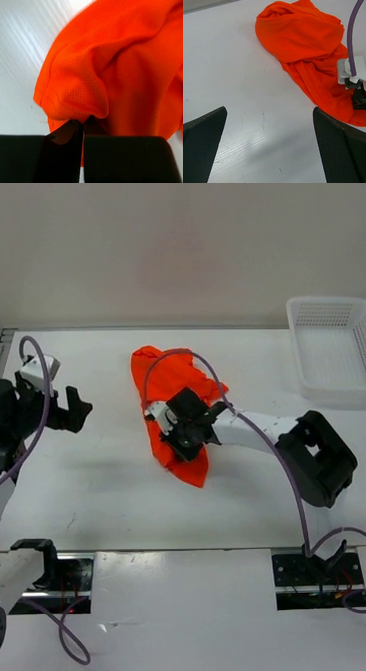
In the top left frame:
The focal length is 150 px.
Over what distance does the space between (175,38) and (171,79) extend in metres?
0.033

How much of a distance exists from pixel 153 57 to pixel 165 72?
0.016m

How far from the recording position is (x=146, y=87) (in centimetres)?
12.9

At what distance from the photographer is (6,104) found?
0.174m

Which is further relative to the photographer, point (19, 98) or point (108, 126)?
point (19, 98)

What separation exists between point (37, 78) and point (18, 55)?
0.029 metres

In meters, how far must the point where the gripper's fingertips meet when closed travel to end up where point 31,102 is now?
0.065

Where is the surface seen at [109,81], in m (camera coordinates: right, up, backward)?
(0.016, 0.009, -0.130)

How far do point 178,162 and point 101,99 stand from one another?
0.143 m

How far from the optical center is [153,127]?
0.451 ft

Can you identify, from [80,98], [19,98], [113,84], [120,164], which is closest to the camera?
[120,164]

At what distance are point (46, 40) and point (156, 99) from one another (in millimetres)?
116

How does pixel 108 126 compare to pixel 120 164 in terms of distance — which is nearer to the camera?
pixel 120 164

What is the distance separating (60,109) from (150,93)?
0.256 ft

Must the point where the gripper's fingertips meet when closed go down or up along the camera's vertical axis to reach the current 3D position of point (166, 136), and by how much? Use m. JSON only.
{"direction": "down", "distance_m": 0.026}

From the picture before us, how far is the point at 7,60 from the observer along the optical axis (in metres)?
0.154

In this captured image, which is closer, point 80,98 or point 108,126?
point 80,98

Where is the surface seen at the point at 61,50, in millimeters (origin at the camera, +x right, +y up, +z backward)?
(-24, 32, -117)

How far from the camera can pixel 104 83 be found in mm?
130

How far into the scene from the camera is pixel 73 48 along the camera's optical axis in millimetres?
112

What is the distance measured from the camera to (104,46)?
0.364 ft

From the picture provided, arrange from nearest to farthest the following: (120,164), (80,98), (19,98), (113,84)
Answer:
(120,164)
(80,98)
(113,84)
(19,98)

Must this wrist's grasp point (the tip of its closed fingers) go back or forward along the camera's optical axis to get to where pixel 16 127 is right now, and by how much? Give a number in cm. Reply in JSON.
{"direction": "forward", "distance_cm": 3.5}

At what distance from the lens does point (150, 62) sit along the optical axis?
121 mm

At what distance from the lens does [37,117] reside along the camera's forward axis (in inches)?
6.94

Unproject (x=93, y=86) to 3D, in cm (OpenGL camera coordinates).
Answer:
(0.2, 0.4, -11.1)

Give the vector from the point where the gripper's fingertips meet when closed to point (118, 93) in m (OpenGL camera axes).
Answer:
(0.030, 0.016, 0.019)
